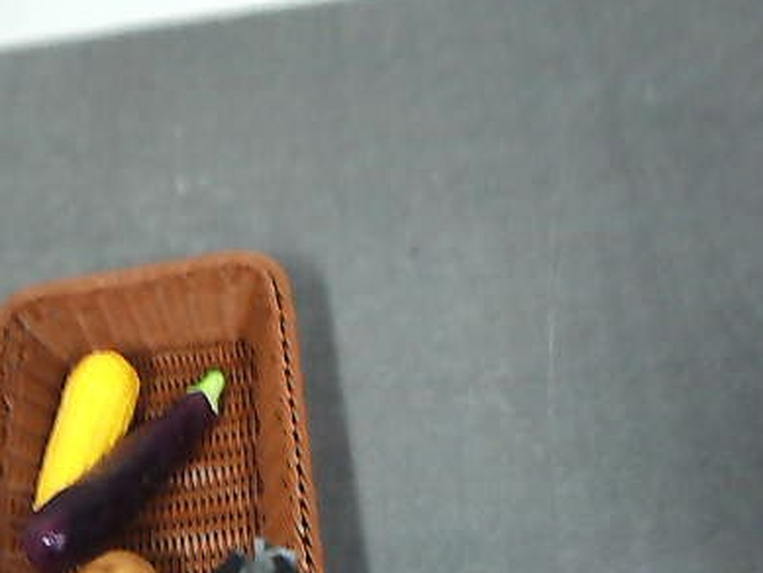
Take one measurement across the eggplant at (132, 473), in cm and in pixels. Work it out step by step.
Actual size ≈ 3.4 cm
Opposite edges: (112, 449), (149, 495)
Apparent size = sqrt((149 - 112)^2 + (495 - 449)^2) = 59 px
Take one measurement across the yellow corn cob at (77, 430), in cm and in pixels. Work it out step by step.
Actual size ≈ 3.9 cm
Opposite edges: (55, 424), (117, 442)
Apparent size = sqrt((117 - 55)^2 + (442 - 424)^2) = 65 px
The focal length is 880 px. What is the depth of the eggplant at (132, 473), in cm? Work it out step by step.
Depth = focal length * actual size / apparent size = 880 * 3.4 / 59 = 50.7 cm
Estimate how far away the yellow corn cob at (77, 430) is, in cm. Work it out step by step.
Depth = focal length * actual size / apparent size = 880 * 3.9 / 65 = 52.8 cm
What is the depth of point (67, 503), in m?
0.471
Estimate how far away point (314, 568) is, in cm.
45.9
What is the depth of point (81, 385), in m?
0.539
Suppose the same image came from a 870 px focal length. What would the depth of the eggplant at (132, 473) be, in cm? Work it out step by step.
Depth = focal length * actual size / apparent size = 870 * 3.4 / 59 = 50.1 cm
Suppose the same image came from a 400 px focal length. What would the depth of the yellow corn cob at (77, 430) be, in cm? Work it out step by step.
Depth = focal length * actual size / apparent size = 400 * 3.9 / 65 = 24.0 cm
